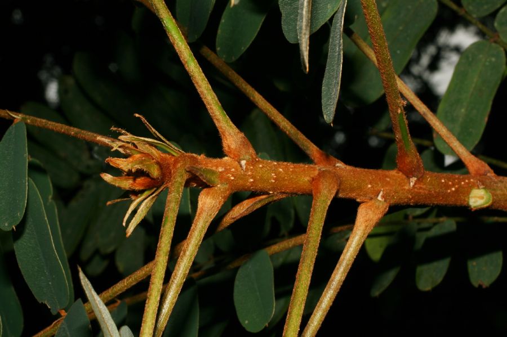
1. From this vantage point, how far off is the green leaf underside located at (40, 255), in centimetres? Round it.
Its depth is about 24 cm.
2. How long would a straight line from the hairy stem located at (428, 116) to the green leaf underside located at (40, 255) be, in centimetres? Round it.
It comes to 12 cm.
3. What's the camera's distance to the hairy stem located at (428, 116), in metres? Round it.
That's 0.26 m.
